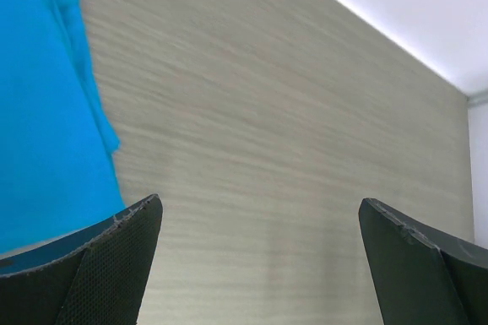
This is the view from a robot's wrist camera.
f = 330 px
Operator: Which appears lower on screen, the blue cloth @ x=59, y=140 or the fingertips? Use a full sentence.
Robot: In the image, the fingertips appear lower than the blue cloth @ x=59, y=140.
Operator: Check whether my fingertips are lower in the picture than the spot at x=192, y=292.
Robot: No.
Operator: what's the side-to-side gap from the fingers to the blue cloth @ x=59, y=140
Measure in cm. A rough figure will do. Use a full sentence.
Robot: The sideways correction needed to align the end effector with the blue cloth @ x=59, y=140 is 18 cm to the left.
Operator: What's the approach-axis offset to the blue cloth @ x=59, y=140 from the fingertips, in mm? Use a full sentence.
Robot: In the gripper's forward direction, the gap from the tips to the blue cloth @ x=59, y=140 measures 119 mm.
